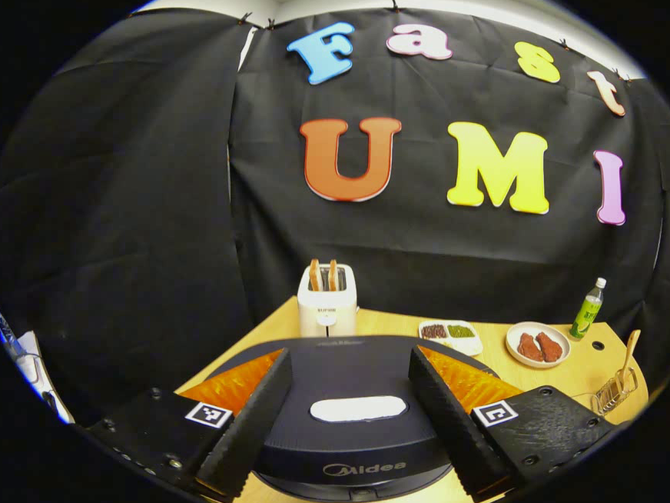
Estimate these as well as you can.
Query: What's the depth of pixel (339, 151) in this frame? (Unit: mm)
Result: 683
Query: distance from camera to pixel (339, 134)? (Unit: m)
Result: 0.665
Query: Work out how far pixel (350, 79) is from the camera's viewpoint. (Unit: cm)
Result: 60.4
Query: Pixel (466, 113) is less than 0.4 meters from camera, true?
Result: no
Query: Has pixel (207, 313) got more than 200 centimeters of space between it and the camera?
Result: no
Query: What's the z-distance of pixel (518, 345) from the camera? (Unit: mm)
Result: 418
